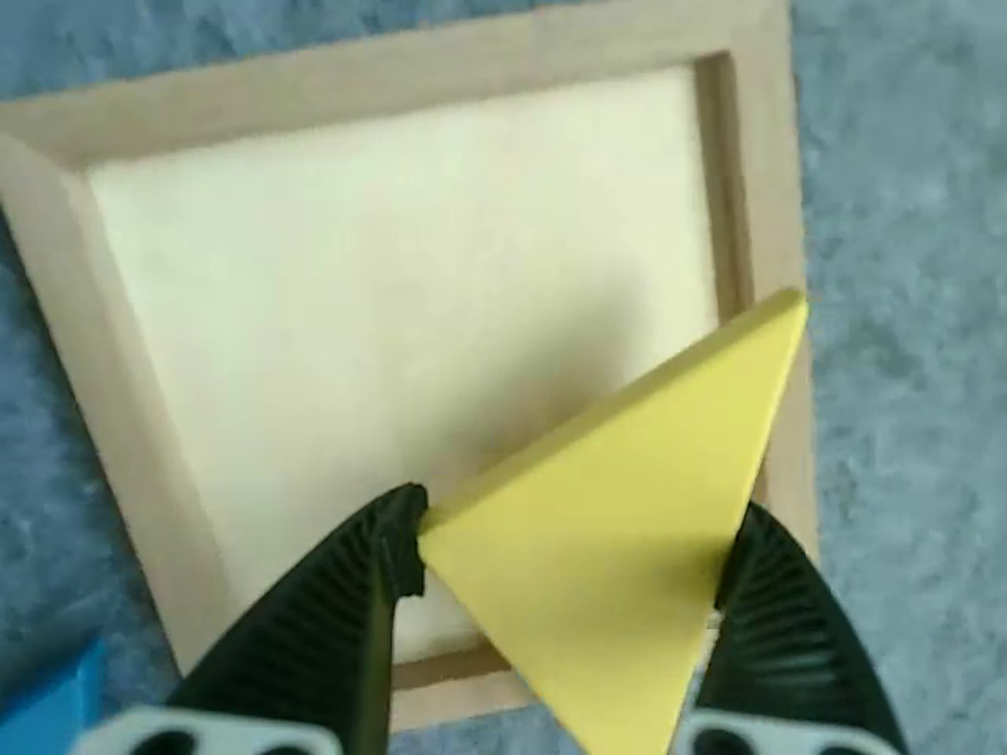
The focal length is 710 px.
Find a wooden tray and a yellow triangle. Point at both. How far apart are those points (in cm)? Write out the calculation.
Wooden tray: pixel (334, 274), depth ≈ 12.1 cm
Yellow triangle: pixel (586, 549), depth ≈ 10.8 cm
Offset in the image plane ≈ 6.0 cm
Depth offset = 12.1 − 10.8 = 1.3 cm
Straight-line distance = √(offset in the image plane² + depth offset²) = √(6.0² + 1.3²) = 6.1 cm
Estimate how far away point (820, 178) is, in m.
0.128
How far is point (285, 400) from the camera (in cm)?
12.6
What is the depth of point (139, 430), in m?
0.120
